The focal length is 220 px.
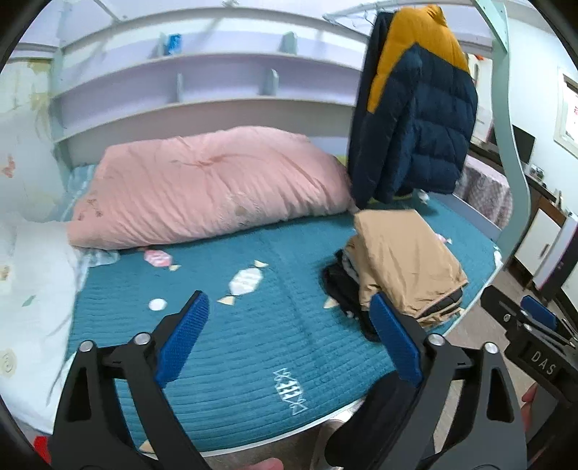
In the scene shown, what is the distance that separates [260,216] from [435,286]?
1.585 feet

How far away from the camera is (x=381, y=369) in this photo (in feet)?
1.113

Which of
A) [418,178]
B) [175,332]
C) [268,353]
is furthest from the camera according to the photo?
[418,178]

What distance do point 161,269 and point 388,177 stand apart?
68.9 centimetres

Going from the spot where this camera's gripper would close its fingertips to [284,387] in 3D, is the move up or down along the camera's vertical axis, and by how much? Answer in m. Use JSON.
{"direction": "down", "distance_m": 0.226}

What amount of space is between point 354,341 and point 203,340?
0.297 metres

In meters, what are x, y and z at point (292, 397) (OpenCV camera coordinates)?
(0.005, 0.273, 0.300)

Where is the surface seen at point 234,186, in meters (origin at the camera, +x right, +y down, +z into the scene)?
(-0.150, -0.129, 0.588)

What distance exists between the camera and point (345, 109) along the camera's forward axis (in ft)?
4.002

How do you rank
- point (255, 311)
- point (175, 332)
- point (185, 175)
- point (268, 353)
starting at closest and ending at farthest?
point (175, 332) → point (268, 353) → point (255, 311) → point (185, 175)

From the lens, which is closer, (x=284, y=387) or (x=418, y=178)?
(x=284, y=387)

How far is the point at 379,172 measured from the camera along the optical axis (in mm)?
603

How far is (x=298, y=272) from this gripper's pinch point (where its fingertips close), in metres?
0.424

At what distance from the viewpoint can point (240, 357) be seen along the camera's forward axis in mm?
357

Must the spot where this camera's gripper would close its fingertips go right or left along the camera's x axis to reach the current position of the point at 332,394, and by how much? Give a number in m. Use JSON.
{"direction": "right", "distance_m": 0.072}

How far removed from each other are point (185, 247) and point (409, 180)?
77.6 centimetres

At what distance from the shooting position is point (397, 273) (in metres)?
0.394

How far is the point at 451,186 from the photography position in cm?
71.6

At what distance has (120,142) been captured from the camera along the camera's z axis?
79.5cm

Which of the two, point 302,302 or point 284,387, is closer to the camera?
point 284,387

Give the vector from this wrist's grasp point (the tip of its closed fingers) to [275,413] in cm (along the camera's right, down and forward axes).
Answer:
(-2.4, 25.6, 14.3)

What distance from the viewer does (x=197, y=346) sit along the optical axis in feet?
1.188

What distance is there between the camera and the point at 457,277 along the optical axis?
0.376 m

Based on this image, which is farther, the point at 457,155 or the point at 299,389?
the point at 457,155

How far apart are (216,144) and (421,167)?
72.1cm

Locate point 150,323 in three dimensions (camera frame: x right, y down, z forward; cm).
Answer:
(-29.8, 19.2, 38.0)

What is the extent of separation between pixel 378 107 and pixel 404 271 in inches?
16.68
